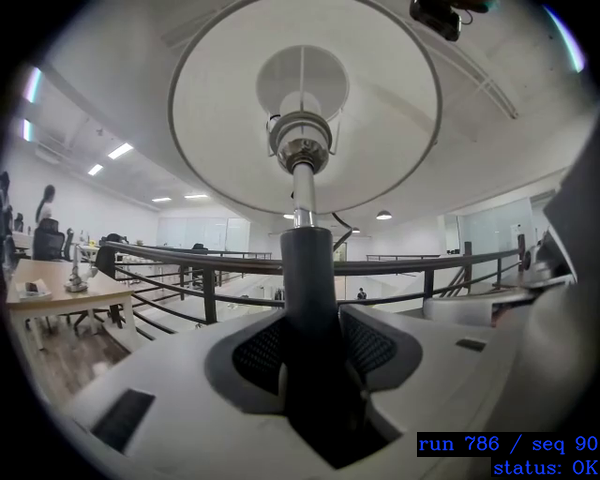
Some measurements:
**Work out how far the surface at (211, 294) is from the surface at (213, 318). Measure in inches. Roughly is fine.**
6 inches.

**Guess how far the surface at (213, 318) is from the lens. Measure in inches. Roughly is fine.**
28 inches.

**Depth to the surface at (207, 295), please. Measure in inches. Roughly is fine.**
28 inches.

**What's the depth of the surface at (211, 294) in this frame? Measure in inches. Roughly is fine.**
29 inches.

